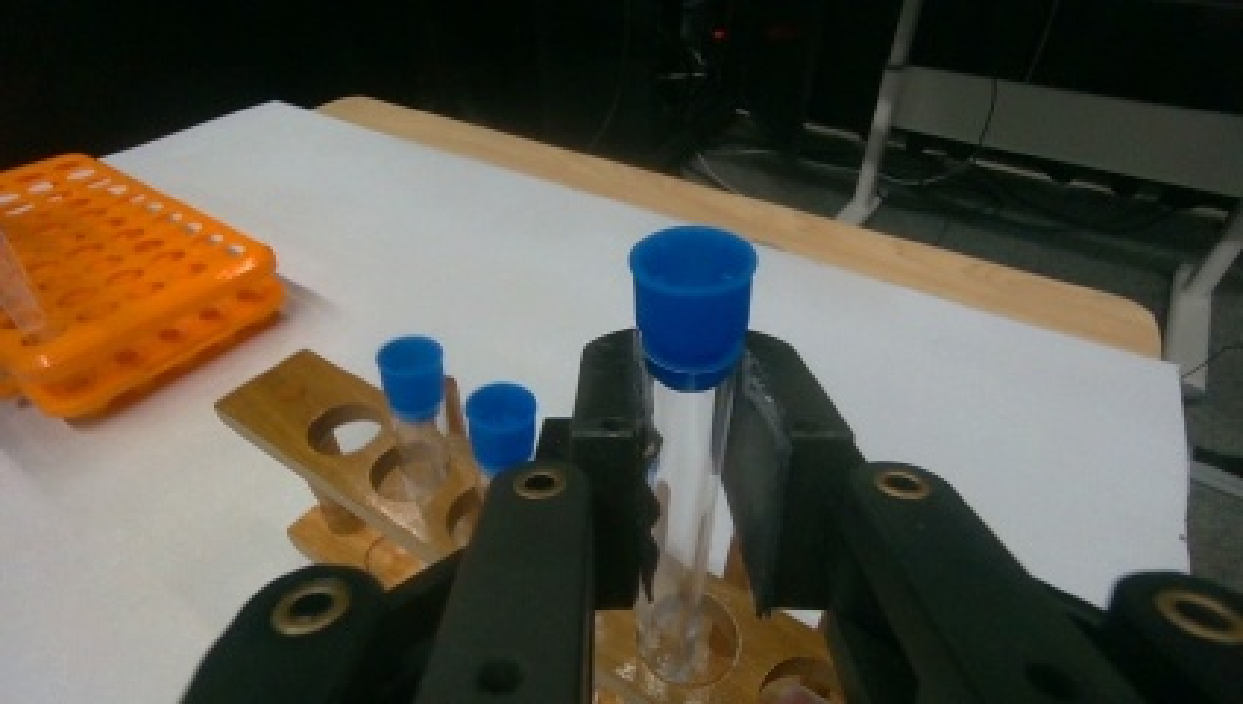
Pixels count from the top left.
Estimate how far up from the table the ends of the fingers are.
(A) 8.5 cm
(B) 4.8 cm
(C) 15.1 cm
(C)

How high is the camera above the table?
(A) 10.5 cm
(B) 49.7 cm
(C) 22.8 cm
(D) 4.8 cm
(C)

